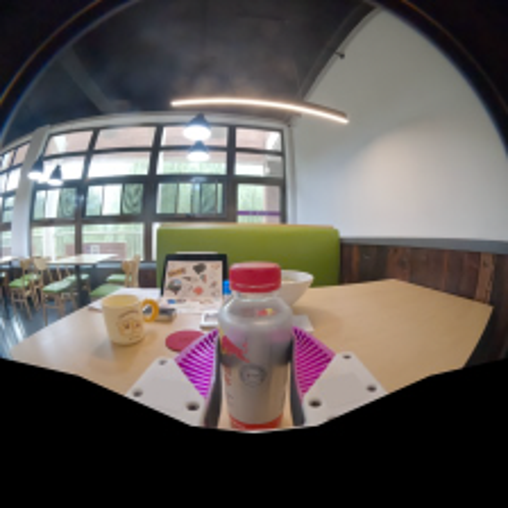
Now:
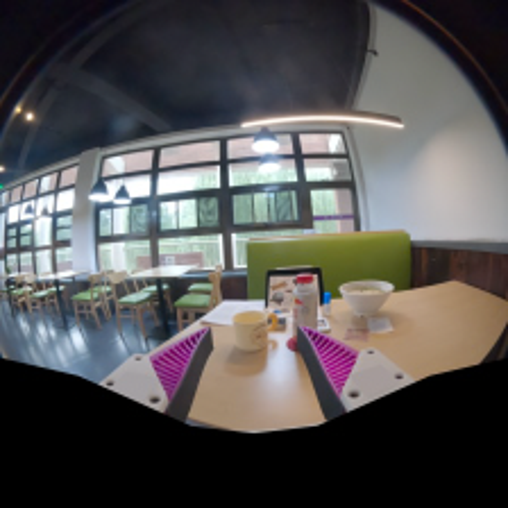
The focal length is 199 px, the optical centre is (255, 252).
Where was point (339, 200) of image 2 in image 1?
[267, 197]
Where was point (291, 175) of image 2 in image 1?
[221, 168]
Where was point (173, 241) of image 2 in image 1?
[99, 229]
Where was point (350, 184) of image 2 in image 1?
[281, 182]
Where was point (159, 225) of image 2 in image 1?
[85, 211]
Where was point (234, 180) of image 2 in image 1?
[164, 169]
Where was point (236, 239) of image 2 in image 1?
[157, 229]
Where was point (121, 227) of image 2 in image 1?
[52, 211]
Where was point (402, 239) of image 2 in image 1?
[330, 234]
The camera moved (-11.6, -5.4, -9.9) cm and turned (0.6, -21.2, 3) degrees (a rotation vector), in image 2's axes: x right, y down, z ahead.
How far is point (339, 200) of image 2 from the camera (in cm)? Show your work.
Match in image 1: (267, 197)
Lens distortion: too large to triangulate
Depth by eye ≈ 299.1 cm
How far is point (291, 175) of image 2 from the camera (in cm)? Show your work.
Match in image 1: (221, 168)
Lens distortion: too large to triangulate
Depth by eye ≈ 308.9 cm
